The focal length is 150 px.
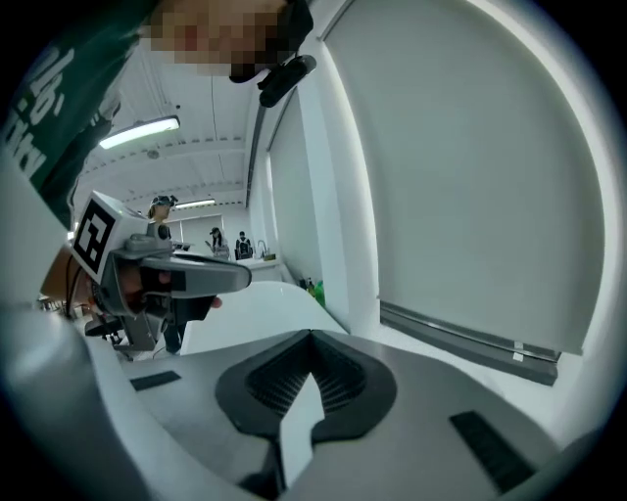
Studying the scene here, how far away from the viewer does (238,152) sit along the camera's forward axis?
1.915m

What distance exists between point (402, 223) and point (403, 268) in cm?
17.0

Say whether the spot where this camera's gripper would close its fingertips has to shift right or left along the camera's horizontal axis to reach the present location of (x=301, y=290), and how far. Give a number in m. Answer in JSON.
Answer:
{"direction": "left", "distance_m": 0.074}

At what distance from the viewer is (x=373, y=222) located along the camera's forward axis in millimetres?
624

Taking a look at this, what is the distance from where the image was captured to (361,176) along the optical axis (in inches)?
23.51

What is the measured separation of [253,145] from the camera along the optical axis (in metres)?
1.940

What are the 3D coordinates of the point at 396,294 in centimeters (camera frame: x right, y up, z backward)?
(33.5, -16.6, -55.2)

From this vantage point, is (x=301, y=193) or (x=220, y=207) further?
(x=220, y=207)

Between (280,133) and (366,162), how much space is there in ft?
4.704

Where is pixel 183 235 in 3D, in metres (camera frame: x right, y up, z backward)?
(-3.854, 0.538, -3.535)

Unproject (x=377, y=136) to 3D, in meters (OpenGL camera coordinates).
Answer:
(0.261, 0.485, -0.492)

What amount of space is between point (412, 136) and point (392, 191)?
8.35 inches

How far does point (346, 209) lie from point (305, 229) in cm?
67.4

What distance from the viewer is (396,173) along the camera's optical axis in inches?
18.57

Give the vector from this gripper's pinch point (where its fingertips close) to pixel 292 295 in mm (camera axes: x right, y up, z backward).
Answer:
(-125, -198, -763)

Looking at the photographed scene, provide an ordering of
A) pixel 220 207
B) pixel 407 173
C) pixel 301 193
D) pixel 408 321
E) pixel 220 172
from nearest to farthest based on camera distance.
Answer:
pixel 407 173
pixel 408 321
pixel 301 193
pixel 220 172
pixel 220 207

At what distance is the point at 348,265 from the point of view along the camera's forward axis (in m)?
0.576

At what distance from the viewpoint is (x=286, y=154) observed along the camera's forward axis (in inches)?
52.74

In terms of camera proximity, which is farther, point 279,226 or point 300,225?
point 279,226

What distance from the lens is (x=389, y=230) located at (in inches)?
21.78

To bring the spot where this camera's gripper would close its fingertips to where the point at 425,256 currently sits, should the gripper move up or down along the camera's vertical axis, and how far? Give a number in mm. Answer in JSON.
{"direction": "up", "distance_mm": 42}

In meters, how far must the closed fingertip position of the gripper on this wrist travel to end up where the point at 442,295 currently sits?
0.511

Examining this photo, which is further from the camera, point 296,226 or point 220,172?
point 220,172

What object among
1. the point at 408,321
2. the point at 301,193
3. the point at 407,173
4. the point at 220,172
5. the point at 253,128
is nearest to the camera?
the point at 407,173

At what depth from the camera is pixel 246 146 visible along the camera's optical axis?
6.021ft

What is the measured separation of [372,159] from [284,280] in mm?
1230

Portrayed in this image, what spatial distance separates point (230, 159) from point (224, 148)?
501 millimetres
